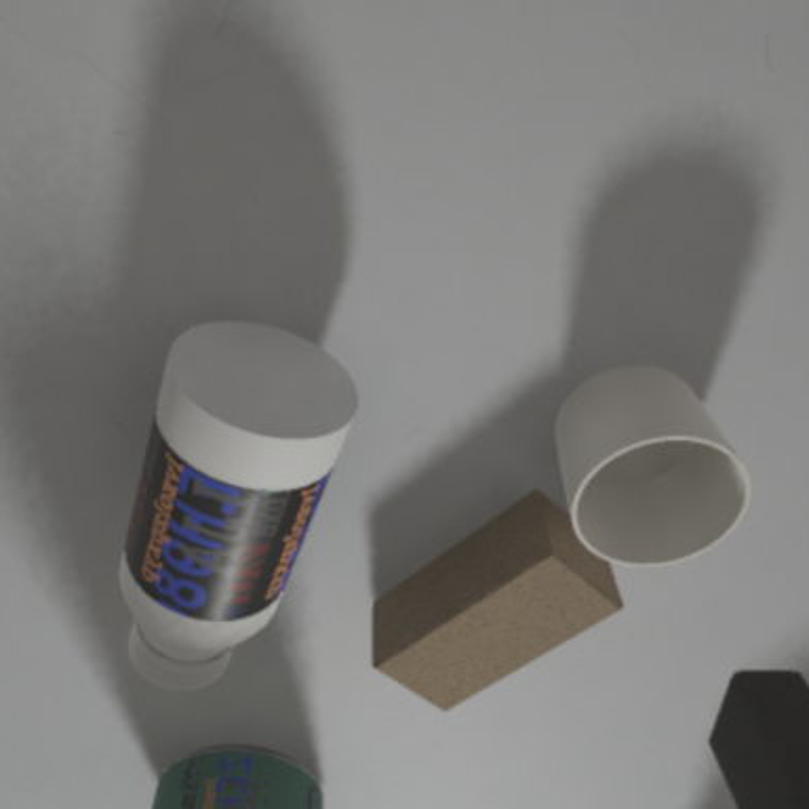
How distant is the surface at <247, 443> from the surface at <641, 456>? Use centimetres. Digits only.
11.3
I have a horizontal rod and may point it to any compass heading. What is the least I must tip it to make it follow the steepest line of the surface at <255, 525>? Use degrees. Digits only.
18
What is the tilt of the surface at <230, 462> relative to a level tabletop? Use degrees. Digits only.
7
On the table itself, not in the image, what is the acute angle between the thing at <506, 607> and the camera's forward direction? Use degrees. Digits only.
47
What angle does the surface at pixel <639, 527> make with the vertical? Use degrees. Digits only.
3
